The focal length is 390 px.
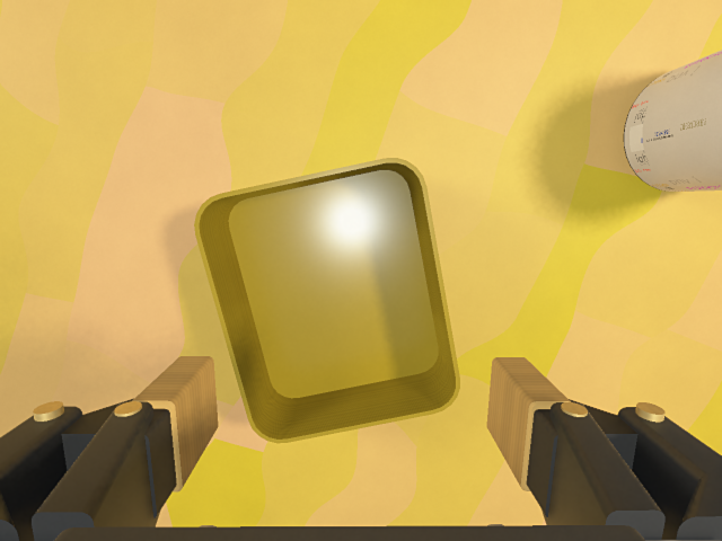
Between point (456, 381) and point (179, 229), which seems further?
point (179, 229)

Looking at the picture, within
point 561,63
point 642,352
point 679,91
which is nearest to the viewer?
point 679,91

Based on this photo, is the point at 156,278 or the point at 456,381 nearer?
the point at 456,381

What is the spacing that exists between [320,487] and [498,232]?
224mm

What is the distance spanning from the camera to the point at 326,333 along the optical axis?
0.862 ft

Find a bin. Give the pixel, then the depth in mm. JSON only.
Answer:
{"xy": [332, 299], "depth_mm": 259}

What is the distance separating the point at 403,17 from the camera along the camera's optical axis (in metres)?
0.232

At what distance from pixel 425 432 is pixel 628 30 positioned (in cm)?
29.0

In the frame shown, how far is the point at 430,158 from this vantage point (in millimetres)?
246

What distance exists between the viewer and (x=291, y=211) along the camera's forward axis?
0.814 feet

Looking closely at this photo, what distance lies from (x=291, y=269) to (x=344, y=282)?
0.036m

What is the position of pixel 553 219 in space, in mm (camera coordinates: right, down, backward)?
(126, -34, -254)

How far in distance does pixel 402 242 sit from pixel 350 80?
0.105m

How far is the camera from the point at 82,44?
23.2cm

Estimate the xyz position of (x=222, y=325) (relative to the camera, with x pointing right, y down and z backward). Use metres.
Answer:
(-0.075, 0.030, -0.212)

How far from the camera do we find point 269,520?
0.292 metres

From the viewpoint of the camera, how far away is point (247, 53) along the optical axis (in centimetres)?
23.4

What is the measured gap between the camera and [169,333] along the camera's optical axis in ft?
0.868
